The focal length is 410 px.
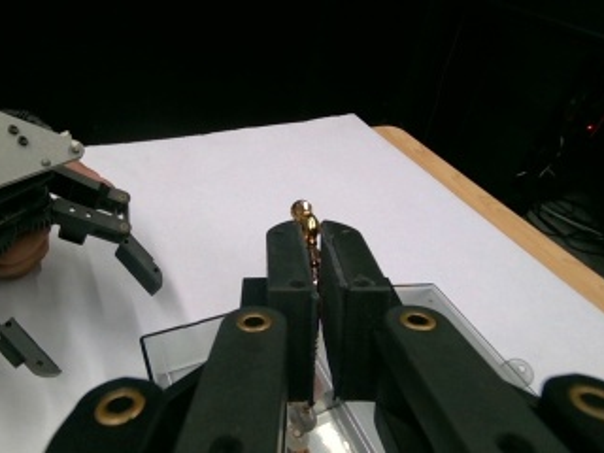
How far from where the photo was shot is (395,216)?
17.48 inches

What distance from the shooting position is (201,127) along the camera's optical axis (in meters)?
1.24

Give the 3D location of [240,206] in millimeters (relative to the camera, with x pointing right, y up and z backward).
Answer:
(-62, 20, -411)

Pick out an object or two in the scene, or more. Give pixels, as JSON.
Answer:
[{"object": "small gold bead-ended trinket", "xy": [306, 221]}]

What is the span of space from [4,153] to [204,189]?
0.772ft

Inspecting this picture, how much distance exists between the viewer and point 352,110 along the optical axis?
1447 millimetres

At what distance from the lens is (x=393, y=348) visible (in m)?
0.07

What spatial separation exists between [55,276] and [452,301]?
0.33 m

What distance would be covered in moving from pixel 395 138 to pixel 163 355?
488 mm

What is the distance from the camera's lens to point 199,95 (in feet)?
3.85

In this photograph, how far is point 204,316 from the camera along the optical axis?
0.30 metres

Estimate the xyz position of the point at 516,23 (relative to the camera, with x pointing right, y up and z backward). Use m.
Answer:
(0.568, 0.541, -1.125)

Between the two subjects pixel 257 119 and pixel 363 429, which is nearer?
pixel 363 429

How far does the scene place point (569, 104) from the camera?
1616 mm

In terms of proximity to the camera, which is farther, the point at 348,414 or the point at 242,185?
the point at 242,185

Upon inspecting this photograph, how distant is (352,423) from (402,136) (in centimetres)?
47.5

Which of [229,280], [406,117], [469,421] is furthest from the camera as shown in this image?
[406,117]

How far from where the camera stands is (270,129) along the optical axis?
0.55 meters
